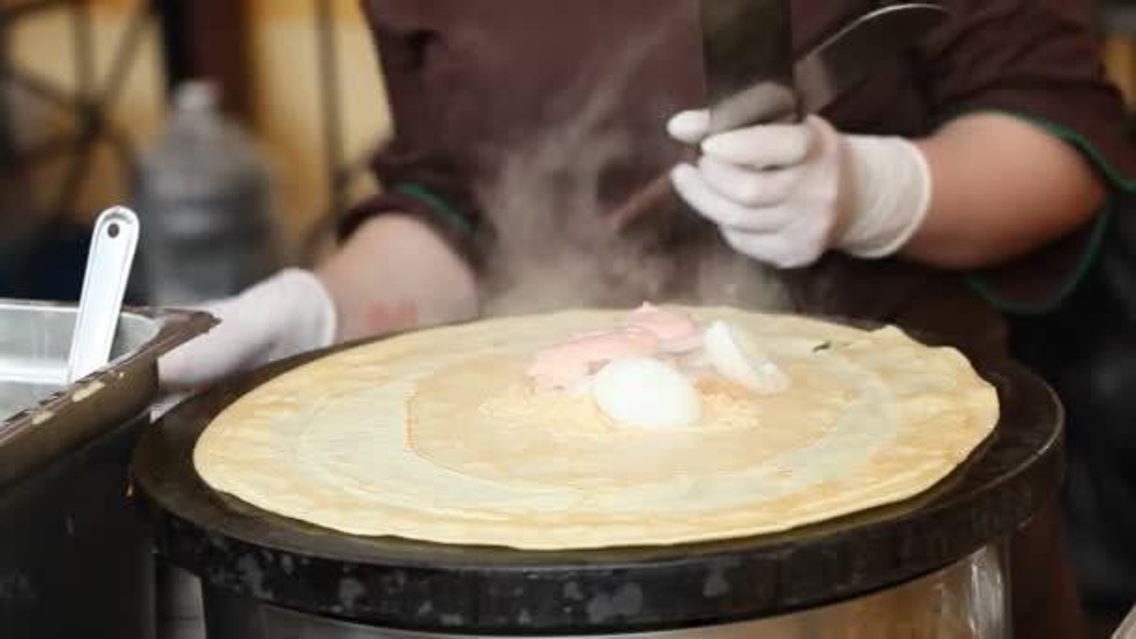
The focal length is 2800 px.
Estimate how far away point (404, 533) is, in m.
1.107
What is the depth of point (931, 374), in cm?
127.6
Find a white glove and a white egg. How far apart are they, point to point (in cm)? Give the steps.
White glove: at (804, 189), depth ≈ 149.4 cm
White egg: at (647, 395), depth ≈ 120.3 cm
Gap in the image plane ≈ 13.7 cm
Depth gap = 149.4 - 120.3 = 29.1 cm
Straight-line distance = √(gap in the image plane² + depth gap²) = √(13.7² + 29.1²) = 32.2 cm
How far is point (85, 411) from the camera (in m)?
1.176
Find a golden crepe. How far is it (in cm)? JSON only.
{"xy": [587, 466], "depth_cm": 118.0}
